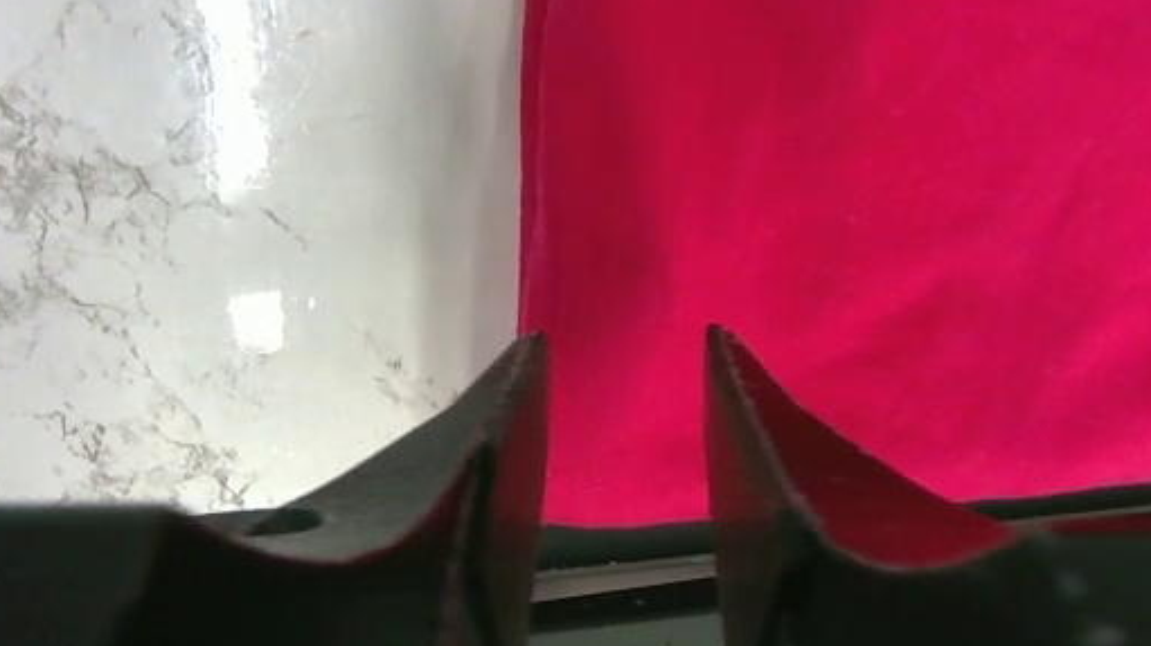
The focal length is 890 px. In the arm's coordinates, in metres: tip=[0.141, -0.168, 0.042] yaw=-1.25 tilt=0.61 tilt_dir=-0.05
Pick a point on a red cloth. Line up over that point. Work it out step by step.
Red cloth: pixel (931, 30)
Going straight down, the gripper lands at: (593, 305)
Gap right in the image: about 0.068 m
Gap up in the image: about 0.050 m
Image right, in the arm's axes = (cos(yaw), sin(yaw)) = (cos(-1.25), sin(-1.25)) = (0.315, -0.949)
Image up, in the arm's axes = (-sin(yaw), cos(yaw)) = (0.949, 0.315)
Move = gap right * image right + gap up * image up = 0.068 * (0.315, -0.949) + 0.050 * (0.949, 0.315) = (0.069, -0.049) m
Goal = tip + move = (0.141, -0.168) + (0.069, -0.049) = (0.210, -0.217) m
Distance to move = sqrt(0.069^2 + (-0.049)^2) = 0.085 m
Lined up to begin with (within 0.02 m)? 0.085 >= 0.02, so no
